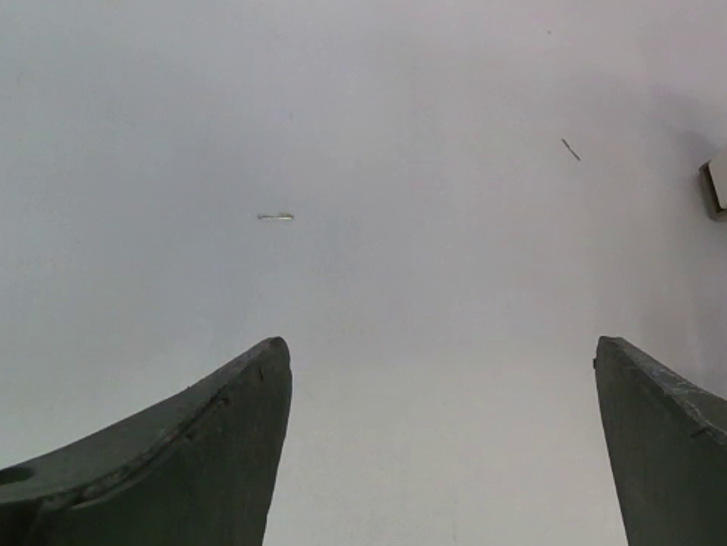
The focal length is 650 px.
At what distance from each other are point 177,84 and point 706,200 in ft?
0.792

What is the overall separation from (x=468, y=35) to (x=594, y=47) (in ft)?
0.221

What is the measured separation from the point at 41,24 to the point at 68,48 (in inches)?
0.45

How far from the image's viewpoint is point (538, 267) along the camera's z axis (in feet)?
0.864

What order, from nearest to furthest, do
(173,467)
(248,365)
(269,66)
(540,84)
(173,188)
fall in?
(173,467)
(248,365)
(173,188)
(269,66)
(540,84)

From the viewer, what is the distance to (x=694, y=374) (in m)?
0.271

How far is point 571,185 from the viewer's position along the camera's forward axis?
0.912ft

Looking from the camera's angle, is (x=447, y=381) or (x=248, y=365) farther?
(x=447, y=381)

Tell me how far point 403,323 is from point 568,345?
72 millimetres

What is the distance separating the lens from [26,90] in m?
0.228

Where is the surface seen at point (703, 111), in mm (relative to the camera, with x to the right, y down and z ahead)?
(174, -83, 311)

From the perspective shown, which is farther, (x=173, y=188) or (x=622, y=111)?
(x=622, y=111)

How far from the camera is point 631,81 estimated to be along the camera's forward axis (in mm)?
302

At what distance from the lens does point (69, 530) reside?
0.067 meters

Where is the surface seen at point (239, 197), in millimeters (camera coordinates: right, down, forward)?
(-43, -27, 238)

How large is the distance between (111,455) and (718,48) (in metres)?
0.357

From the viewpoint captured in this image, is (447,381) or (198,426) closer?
(198,426)

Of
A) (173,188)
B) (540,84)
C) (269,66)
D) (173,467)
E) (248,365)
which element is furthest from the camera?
(540,84)

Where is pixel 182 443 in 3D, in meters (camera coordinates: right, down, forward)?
(-0.025, 0.024, 0.093)

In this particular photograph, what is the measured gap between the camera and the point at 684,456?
9.0 centimetres

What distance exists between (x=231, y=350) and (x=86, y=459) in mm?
139

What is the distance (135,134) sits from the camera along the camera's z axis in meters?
0.234

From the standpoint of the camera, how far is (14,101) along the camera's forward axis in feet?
0.743
